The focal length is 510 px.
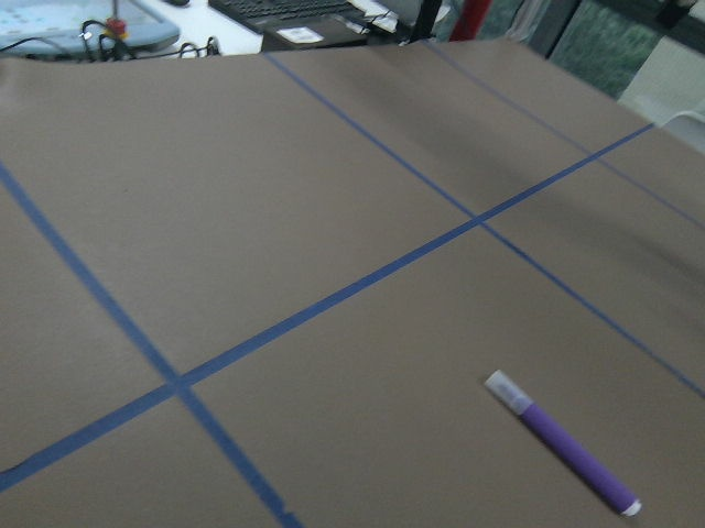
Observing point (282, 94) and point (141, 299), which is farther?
point (282, 94)

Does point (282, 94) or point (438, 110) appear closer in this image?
point (282, 94)

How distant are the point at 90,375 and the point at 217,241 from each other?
0.550ft

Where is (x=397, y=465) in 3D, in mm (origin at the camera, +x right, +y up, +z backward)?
(31, -138, -353)

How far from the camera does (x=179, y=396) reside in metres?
0.335

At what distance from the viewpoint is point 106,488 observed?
281mm

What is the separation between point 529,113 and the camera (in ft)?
3.478

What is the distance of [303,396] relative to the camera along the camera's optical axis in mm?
369

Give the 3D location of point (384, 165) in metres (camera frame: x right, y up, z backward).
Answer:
(0.043, 0.133, -0.676)

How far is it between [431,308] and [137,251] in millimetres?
267

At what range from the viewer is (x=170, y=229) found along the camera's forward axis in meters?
0.448

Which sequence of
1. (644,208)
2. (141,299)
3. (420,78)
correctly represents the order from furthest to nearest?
(420,78)
(644,208)
(141,299)

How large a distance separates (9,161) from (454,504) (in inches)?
17.91

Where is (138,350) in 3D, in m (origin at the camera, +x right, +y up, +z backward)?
(-0.147, -0.058, -0.351)

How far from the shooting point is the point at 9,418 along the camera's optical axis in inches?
11.42

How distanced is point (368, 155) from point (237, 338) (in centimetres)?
37.4

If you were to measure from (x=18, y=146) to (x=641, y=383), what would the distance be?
64.0 centimetres

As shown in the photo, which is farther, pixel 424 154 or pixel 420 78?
pixel 420 78

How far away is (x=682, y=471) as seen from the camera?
0.445 m

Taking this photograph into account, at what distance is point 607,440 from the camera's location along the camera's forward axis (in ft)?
1.450

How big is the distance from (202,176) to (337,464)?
322mm

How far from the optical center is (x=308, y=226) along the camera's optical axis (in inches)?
20.51

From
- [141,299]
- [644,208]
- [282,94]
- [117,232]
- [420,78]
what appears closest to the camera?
[141,299]
